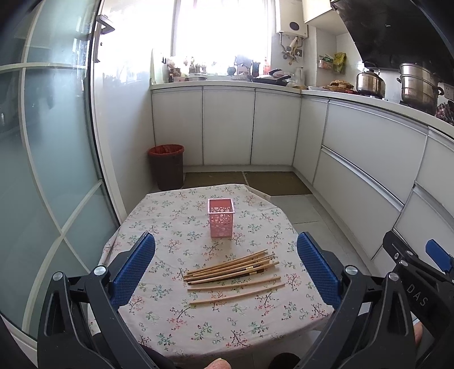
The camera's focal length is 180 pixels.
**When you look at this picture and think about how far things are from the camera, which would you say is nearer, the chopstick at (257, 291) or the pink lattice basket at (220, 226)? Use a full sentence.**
Of the chopstick at (257, 291) and the pink lattice basket at (220, 226), the lower depth value goes to the chopstick.

